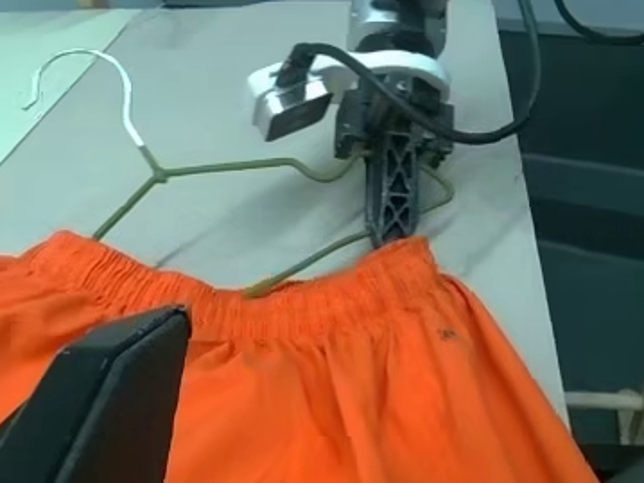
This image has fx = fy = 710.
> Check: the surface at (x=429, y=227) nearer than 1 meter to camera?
yes
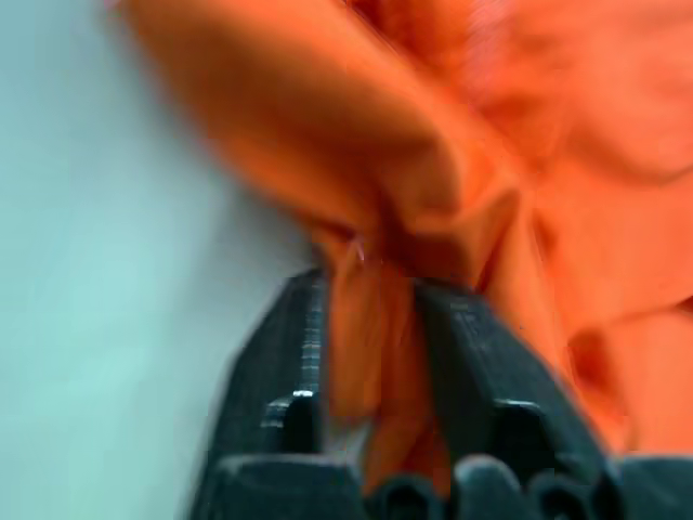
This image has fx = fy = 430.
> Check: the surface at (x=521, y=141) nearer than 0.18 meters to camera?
yes
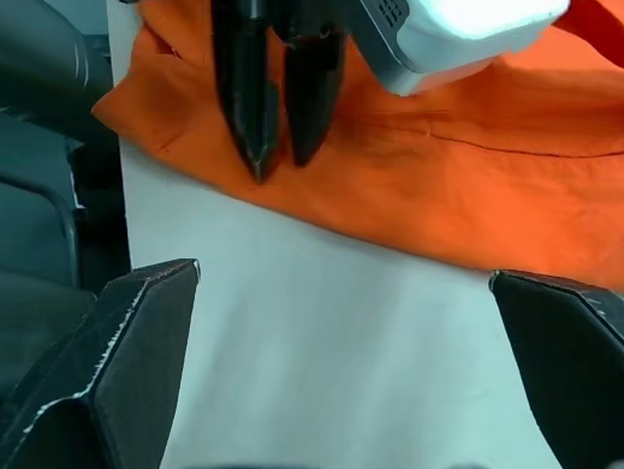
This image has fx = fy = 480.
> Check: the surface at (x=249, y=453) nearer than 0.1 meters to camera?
no
